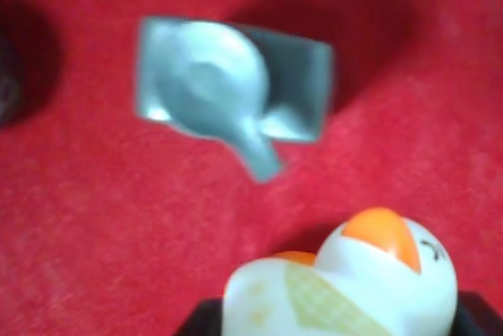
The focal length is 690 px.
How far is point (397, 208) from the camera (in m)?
0.335
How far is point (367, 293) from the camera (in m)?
0.102
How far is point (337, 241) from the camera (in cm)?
11.2
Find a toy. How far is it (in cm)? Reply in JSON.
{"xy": [333, 333], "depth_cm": 9.4}
